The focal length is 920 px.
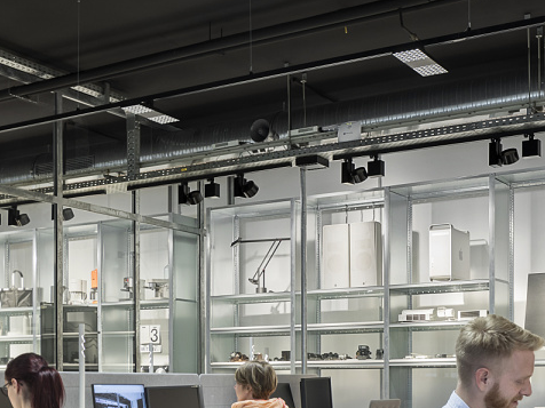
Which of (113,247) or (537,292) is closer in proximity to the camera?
(537,292)

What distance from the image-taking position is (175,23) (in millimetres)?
7249

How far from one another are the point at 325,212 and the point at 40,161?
9.66ft

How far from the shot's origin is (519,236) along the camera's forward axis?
8.46 m

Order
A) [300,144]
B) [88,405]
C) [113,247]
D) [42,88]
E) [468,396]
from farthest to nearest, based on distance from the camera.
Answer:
[113,247], [300,144], [42,88], [88,405], [468,396]

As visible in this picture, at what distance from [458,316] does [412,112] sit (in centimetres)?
208

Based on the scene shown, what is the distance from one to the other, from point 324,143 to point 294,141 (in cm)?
52

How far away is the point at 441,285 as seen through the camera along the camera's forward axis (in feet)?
27.1

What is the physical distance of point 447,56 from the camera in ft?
25.1

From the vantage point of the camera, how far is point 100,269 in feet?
31.2

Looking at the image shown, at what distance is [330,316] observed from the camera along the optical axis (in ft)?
31.0

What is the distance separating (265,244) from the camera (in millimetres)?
9861

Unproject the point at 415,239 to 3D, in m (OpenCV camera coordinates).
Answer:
(1.41, 0.35, 8.96)

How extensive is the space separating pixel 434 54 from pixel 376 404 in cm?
295

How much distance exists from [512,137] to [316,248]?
2320mm

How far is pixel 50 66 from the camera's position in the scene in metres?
8.34

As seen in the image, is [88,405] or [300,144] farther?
[300,144]

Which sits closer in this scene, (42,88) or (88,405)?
(88,405)

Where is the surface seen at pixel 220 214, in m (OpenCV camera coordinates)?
(-0.56, 0.12, 10.08)

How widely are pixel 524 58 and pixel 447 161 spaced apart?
153 centimetres

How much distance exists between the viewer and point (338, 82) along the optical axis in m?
8.44

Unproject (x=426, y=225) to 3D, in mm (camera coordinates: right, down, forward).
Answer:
(1546, 220, 9100)

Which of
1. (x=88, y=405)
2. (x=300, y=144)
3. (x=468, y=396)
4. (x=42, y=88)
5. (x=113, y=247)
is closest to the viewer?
(x=468, y=396)
